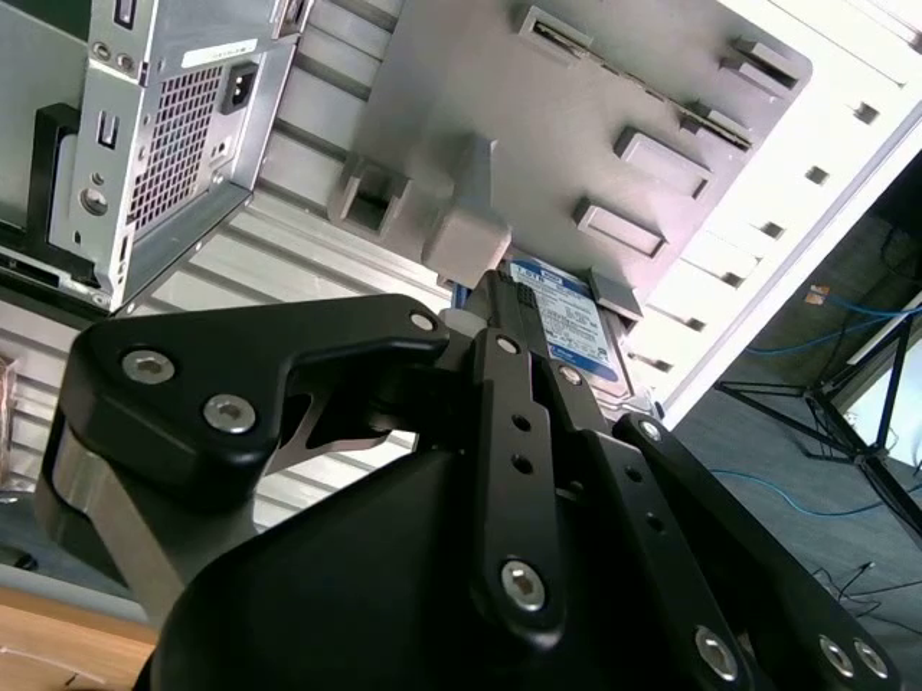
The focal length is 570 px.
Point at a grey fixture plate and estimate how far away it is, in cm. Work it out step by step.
Position in the image: (458, 75)
Opposite edges: (371, 96), (746, 162)
Size in pixels = √((746 - 371)² + (162 - 96)²) = 381 px
Physical size ≈ 22.4 cm
Depth = focal length · physical size / size in pixels = 570 · 22.4 / 381 = 33.5 cm
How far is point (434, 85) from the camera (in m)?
0.323
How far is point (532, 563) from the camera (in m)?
0.068
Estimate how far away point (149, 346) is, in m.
0.079
